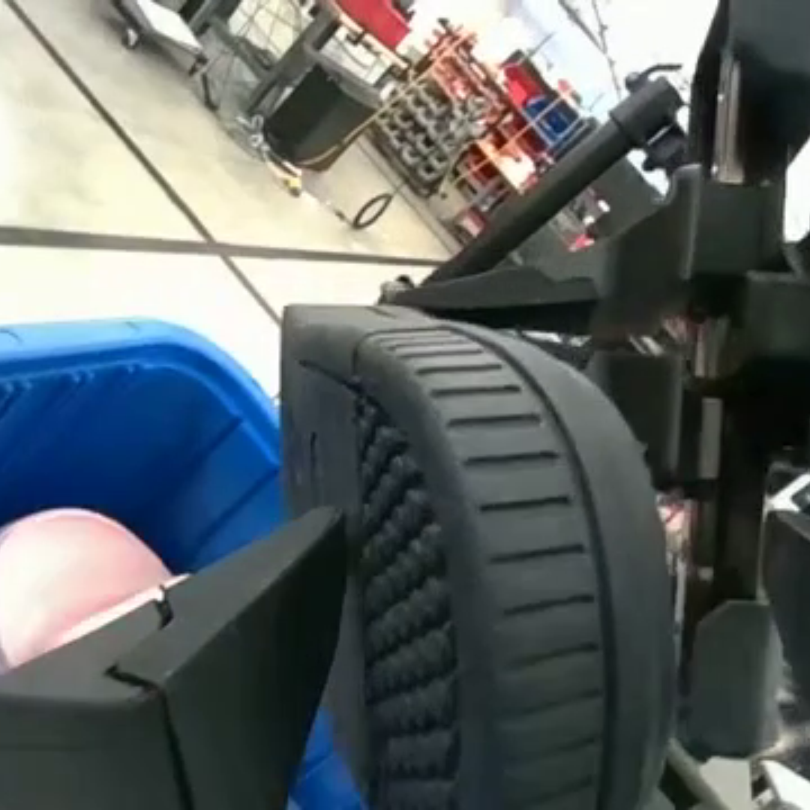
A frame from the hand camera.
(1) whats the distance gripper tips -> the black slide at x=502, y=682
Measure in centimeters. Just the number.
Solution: 3.3
